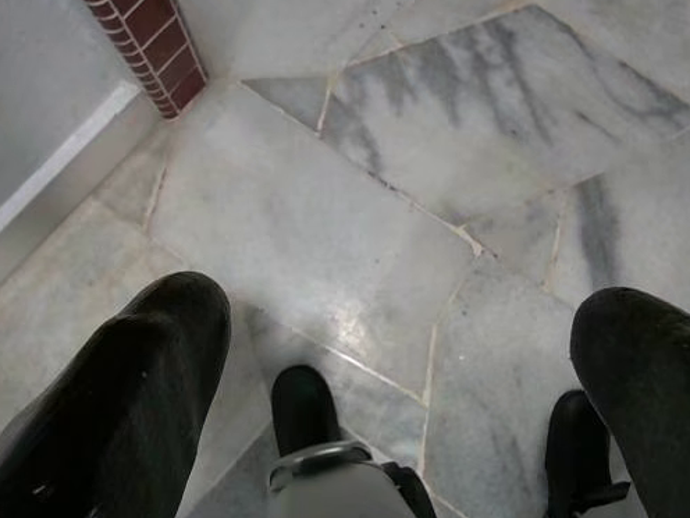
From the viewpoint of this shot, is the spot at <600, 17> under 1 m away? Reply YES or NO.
YES
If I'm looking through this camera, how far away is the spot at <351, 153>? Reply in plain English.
0.681 m.
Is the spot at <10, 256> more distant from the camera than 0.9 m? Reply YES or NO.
NO
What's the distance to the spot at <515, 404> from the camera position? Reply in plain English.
Roughly 0.647 m.
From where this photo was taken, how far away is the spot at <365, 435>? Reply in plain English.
The depth is 0.637 m.
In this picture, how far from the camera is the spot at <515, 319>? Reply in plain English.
It's roughly 0.662 m from the lens.
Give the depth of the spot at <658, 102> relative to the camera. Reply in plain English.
Somewhere near 0.709 m.
